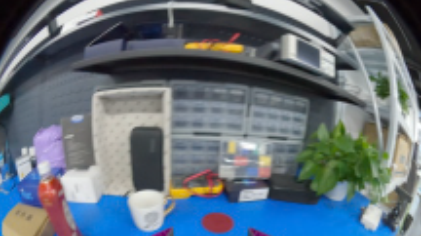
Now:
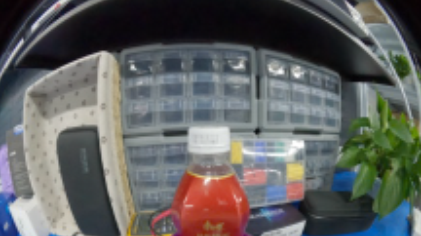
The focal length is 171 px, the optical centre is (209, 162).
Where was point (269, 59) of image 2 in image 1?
[257, 94]
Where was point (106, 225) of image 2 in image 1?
[156, 183]
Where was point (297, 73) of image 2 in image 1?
[275, 101]
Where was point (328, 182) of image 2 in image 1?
[293, 171]
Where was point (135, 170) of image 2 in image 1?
[173, 153]
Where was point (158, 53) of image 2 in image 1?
[192, 86]
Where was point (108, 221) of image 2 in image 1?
[158, 181]
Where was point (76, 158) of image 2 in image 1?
[147, 144]
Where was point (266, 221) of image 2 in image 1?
[244, 185]
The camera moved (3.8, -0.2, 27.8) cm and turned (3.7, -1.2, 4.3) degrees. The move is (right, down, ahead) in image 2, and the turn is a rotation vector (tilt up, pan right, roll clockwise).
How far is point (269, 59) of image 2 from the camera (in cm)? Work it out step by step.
Match in image 1: (257, 94)
Lens distortion: too large to triangulate
Estimated depth ≈ 30.4 cm
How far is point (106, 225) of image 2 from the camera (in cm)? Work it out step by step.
Match in image 1: (156, 183)
Lens distortion: too large to triangulate
Estimated depth ≈ 25.9 cm
